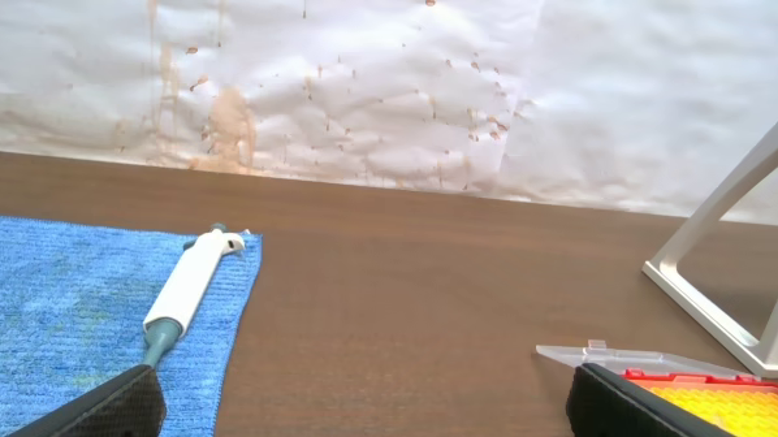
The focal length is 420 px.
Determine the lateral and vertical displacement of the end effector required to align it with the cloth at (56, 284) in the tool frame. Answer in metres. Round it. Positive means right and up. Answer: [-0.27, -0.12]
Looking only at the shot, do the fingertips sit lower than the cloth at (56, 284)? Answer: yes
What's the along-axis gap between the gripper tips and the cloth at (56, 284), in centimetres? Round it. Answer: 21
